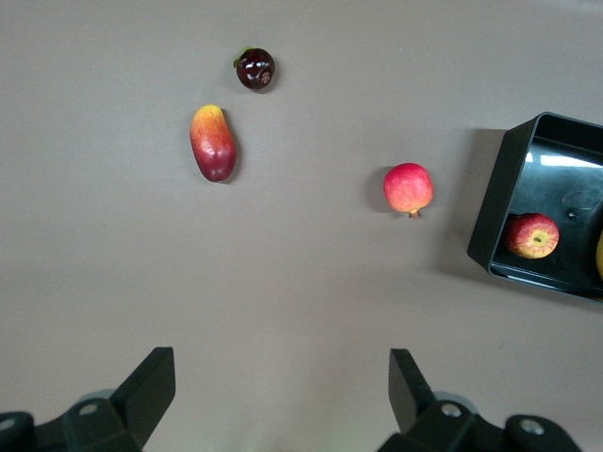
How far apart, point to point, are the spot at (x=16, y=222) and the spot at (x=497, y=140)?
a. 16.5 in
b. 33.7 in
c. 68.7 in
b.
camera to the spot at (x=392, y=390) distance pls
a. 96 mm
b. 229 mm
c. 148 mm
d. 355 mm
c.
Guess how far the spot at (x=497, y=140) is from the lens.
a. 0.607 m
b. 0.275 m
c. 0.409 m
a.
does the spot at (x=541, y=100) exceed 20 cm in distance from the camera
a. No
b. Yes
b.
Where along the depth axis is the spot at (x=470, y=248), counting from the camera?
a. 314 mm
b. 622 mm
b.
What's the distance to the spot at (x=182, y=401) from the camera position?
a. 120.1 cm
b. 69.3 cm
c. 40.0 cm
b.
